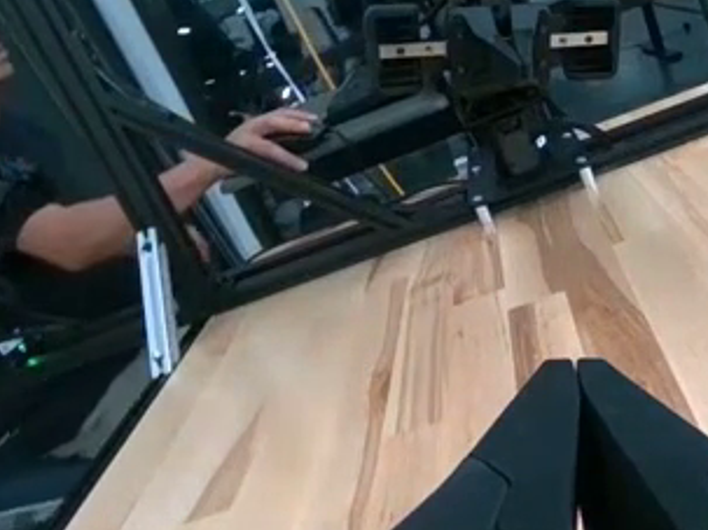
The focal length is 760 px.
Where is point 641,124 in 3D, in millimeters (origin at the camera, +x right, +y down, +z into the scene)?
(297, -146, 744)

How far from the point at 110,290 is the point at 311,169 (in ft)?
1.084

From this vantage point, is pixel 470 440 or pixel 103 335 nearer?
pixel 470 440

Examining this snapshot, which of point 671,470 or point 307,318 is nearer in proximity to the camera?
point 671,470

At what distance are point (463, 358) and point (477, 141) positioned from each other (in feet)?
1.000

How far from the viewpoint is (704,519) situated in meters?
0.057

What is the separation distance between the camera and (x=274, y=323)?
0.726 m

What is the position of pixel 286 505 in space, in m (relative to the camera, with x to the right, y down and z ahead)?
(-0.037, 0.138, 0.449)

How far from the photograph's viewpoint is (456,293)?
611 mm

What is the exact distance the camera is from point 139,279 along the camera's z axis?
2.820 feet

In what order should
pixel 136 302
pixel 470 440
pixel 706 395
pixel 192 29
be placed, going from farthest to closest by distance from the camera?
pixel 192 29 > pixel 136 302 > pixel 470 440 > pixel 706 395

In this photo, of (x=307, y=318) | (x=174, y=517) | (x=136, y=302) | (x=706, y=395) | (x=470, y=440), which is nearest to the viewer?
(x=706, y=395)

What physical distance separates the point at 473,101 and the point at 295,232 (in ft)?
1.120

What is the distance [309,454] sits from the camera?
490 millimetres

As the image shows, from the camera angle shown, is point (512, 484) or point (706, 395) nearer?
point (512, 484)

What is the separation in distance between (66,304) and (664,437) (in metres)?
0.920

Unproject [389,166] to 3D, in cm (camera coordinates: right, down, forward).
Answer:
(5.5, -14.4, 112.5)

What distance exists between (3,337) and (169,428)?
1.200ft

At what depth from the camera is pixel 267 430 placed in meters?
0.543

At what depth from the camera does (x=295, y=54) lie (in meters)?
3.744

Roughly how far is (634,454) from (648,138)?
705 millimetres

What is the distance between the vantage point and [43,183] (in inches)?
37.73

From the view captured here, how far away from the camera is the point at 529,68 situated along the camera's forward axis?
549 mm
